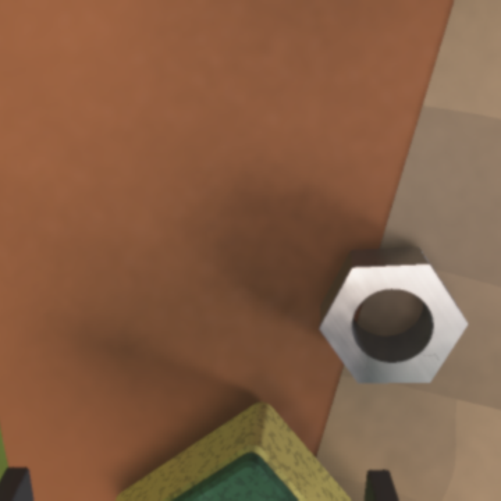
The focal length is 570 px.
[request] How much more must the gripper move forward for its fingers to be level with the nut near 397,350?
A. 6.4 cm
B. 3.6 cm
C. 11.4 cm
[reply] B.
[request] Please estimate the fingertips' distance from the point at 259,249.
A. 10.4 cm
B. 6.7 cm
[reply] B.
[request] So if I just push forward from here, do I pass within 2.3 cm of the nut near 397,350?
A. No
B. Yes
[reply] A.
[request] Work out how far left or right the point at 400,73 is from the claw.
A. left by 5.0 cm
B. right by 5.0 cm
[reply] B.
